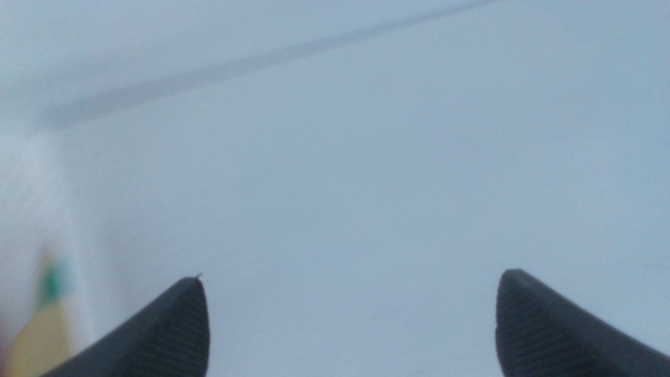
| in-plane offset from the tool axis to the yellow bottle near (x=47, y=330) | Left by 9.5 inches, down by 7.2 inches |
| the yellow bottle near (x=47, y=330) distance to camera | 15.4 inches |
